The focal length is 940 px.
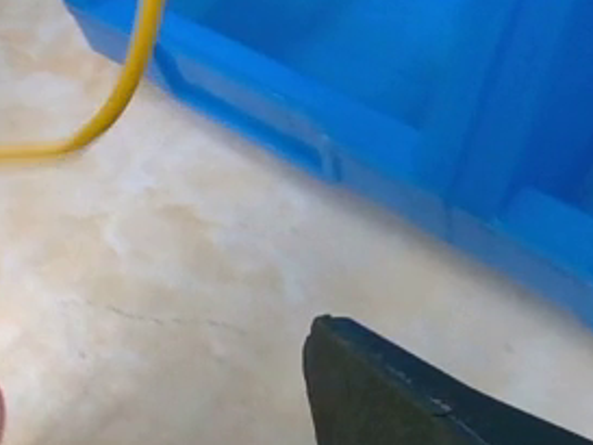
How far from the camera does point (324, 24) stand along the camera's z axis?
1.185 feet

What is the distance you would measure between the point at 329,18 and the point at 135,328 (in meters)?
0.14

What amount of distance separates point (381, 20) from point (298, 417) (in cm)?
14.9

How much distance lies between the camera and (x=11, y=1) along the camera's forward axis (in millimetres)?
400

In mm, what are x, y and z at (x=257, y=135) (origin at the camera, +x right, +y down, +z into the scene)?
(-14, -29, 320)

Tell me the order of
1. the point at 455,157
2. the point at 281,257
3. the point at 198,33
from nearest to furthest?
1. the point at 455,157
2. the point at 198,33
3. the point at 281,257

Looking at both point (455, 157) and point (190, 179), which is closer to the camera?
point (455, 157)

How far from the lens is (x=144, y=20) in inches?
12.14

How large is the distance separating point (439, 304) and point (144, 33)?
128mm

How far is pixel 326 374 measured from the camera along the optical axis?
0.477 ft

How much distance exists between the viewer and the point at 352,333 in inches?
5.49

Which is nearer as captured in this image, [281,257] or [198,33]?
[198,33]

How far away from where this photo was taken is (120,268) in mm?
334

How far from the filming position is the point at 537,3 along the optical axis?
0.744 ft

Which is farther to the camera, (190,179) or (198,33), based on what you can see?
(190,179)

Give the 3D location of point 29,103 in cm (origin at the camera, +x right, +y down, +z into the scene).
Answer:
(-10.9, -4.9, 37.4)

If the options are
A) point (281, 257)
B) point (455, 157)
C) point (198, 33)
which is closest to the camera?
point (455, 157)

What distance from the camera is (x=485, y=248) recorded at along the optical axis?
279 mm

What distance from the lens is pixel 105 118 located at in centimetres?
35.0

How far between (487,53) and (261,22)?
0.475 ft

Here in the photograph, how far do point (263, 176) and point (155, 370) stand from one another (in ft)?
0.26

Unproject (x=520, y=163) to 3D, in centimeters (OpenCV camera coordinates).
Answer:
(5.3, -1.5, 25.2)

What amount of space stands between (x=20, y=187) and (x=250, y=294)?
0.343ft
